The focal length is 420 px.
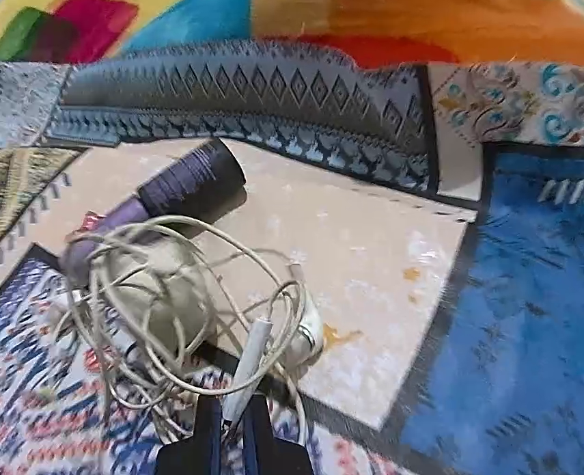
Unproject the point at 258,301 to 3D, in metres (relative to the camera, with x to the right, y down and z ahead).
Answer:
(-0.012, 0.023, 0.152)

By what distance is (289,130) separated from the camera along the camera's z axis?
0.918ft

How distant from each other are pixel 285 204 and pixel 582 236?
155 mm

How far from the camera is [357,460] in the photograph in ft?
0.374

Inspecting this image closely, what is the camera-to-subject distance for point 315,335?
0.461 ft

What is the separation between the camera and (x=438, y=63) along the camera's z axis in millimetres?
201

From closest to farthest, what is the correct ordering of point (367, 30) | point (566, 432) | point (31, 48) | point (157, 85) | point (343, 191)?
point (566, 432), point (343, 191), point (367, 30), point (157, 85), point (31, 48)

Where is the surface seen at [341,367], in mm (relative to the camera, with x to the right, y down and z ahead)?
(17, 42, 134)

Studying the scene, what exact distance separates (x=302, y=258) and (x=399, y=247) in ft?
0.126

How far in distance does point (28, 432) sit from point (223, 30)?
272 millimetres

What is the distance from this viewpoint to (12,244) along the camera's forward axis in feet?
0.645

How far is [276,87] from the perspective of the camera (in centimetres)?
26.3

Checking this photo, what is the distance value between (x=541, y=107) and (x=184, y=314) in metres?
0.202

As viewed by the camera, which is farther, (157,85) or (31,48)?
(31,48)

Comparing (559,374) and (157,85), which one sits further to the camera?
(157,85)

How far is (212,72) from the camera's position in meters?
0.280

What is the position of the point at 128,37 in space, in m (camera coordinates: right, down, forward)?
(-0.154, -0.209, 0.371)

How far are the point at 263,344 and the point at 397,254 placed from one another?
6.8 cm

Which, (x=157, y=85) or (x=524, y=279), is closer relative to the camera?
(x=524, y=279)

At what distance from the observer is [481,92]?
19.6cm

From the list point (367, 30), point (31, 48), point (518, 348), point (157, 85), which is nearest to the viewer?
point (518, 348)

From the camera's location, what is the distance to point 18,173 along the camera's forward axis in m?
0.249

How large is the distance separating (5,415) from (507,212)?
0.267 m
